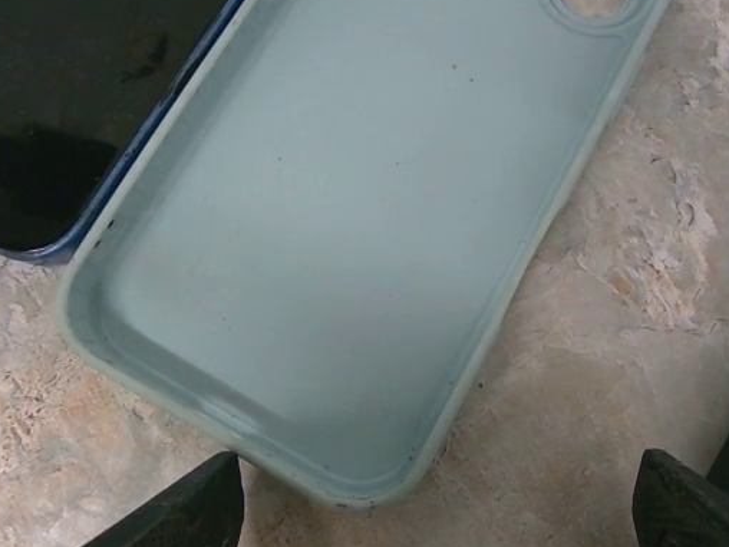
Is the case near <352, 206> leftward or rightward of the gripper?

The answer is left.

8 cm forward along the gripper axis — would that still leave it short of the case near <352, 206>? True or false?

False

